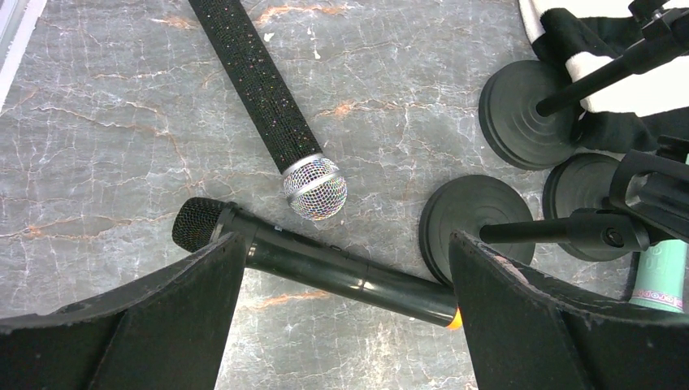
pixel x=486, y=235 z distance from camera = 301 millimeters
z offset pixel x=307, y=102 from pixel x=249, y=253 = 63 millimeters
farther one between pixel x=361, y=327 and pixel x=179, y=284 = pixel x=361, y=327
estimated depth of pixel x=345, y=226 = 314 millimeters
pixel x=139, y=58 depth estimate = 302 millimeters
